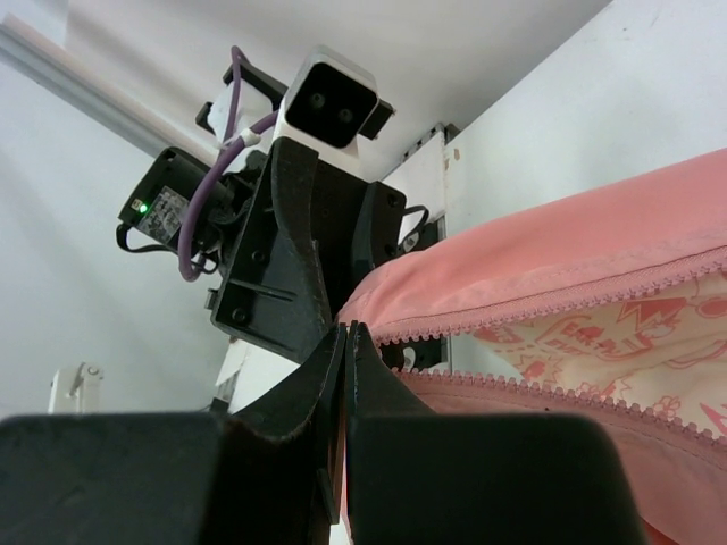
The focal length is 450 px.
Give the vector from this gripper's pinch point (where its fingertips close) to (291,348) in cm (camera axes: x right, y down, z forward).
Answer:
(-2.6, 1.1, 3.8)

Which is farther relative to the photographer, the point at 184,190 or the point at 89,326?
the point at 89,326

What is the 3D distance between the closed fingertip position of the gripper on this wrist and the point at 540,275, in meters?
0.071

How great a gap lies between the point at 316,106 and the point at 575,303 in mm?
174

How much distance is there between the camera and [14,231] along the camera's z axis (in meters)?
1.024

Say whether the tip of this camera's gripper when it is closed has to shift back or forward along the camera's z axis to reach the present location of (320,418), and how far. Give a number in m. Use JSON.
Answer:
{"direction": "back", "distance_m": 0.074}

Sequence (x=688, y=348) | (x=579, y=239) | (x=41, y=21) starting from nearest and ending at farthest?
(x=579, y=239) → (x=688, y=348) → (x=41, y=21)

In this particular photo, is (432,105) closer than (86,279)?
Yes

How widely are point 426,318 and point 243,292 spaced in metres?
0.105

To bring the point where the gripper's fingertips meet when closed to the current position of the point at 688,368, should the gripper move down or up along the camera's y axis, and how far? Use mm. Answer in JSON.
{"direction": "down", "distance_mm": 30}

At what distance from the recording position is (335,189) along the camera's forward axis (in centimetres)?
25.3

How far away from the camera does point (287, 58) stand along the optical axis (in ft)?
2.103

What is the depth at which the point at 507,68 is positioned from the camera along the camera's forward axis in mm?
604

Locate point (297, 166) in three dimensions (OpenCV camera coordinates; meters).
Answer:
(-0.035, -0.056, 0.229)

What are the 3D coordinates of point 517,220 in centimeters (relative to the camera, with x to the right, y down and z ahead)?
(6.1, -2.2, 17.9)

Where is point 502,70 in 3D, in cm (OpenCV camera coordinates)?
(18.7, -27.9, 60.8)

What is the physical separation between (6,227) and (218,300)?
109.6 cm

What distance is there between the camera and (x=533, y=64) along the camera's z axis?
1.947 feet

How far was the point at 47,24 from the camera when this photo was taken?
25.79 inches

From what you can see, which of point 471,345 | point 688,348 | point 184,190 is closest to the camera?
point 688,348

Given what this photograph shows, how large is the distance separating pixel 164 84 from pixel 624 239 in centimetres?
74.5

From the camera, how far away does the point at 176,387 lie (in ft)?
4.077

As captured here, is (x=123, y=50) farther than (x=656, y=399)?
Yes

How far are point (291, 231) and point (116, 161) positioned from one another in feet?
2.796

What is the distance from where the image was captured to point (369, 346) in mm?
119

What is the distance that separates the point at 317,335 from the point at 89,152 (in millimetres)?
926

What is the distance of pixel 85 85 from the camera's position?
71.1 cm
